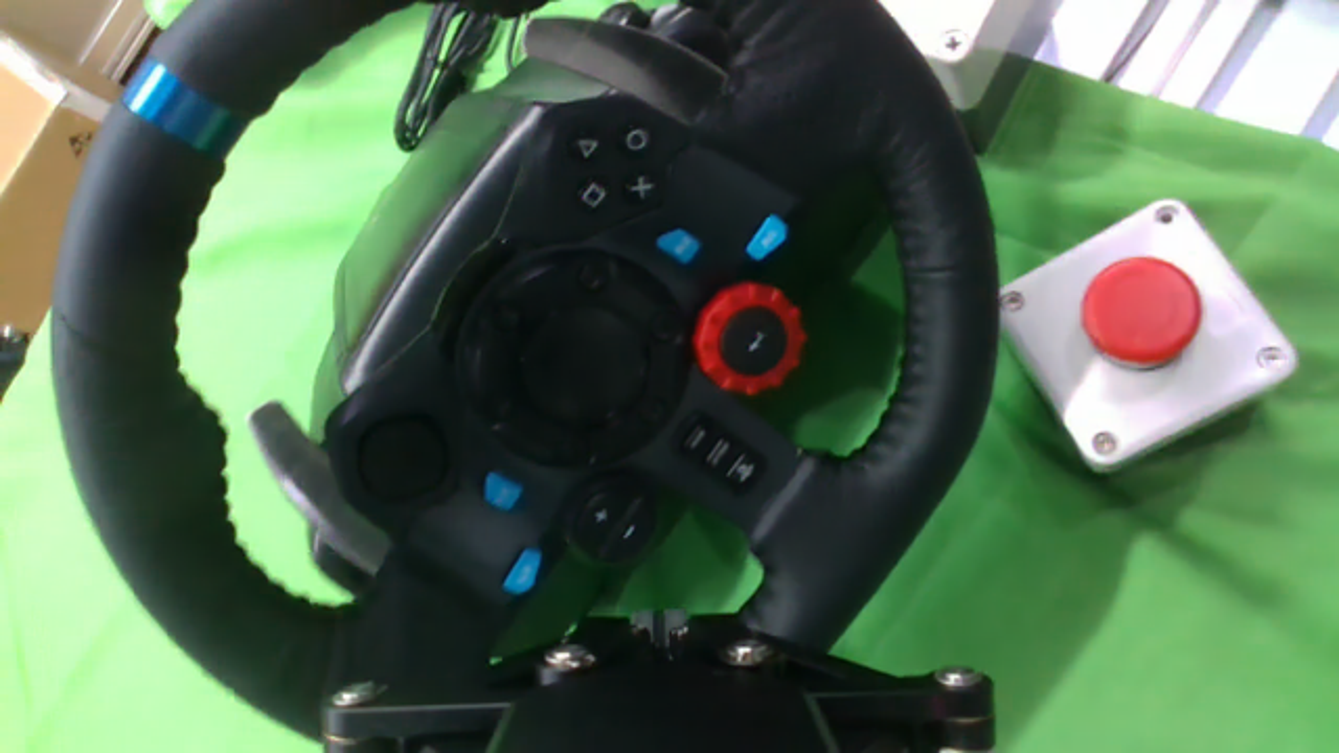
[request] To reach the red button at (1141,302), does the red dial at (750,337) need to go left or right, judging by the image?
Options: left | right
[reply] right
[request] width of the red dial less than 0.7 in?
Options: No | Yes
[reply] No
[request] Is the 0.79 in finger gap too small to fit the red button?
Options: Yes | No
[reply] Yes
